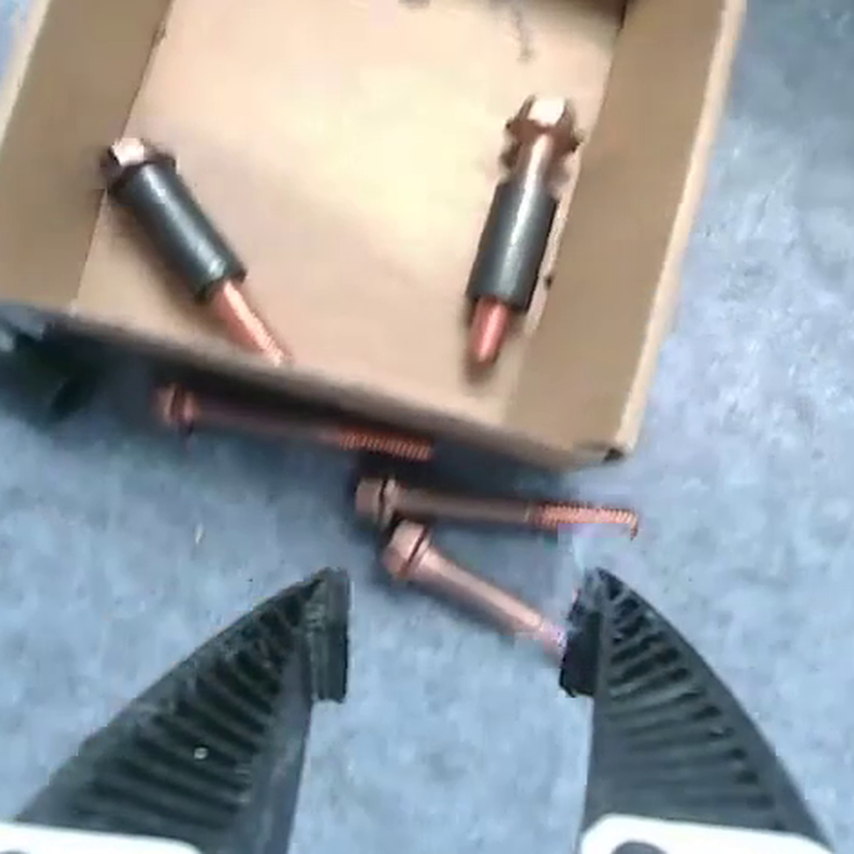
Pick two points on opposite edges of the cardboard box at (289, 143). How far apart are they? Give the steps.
Real size ≈ 15.3 cm
Edge pixels: (6, 73), (686, 243)
Apparent size = √((686 − 6)² + (243 − 73)²) = 701 px
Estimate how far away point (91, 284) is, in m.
0.225
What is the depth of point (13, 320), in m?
0.227
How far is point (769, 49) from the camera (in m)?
0.238
